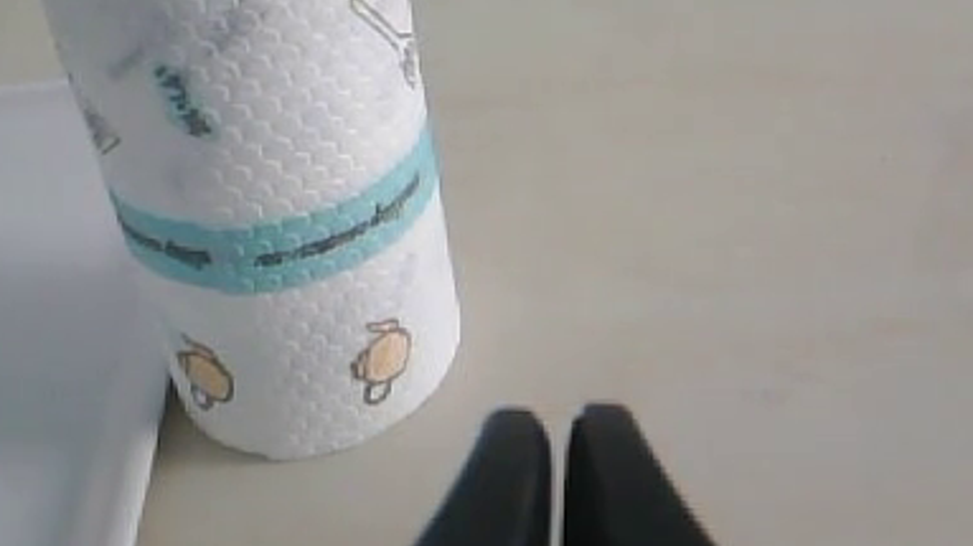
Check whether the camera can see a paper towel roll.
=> Yes
